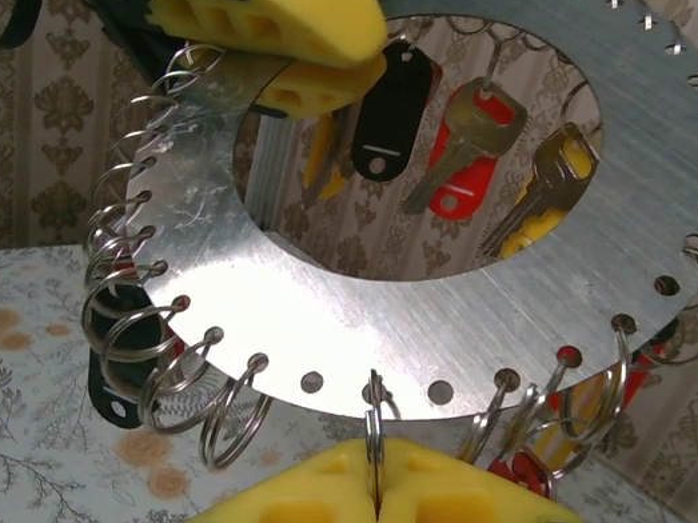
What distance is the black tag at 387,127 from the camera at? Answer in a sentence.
Relative to the camera, the black tag at 387,127 sits at a depth of 7.2 inches.
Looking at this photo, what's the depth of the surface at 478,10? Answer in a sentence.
The surface at 478,10 is at a depth of 5.5 inches.
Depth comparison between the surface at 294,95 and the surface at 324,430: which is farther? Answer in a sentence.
Checking the surface at 294,95 against the surface at 324,430, the farther from the camera turns out to be the surface at 324,430.
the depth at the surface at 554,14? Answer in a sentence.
The depth at the surface at 554,14 is 5.3 inches.
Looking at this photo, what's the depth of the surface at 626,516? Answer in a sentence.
The surface at 626,516 lies at roughly 18.6 inches from the camera.
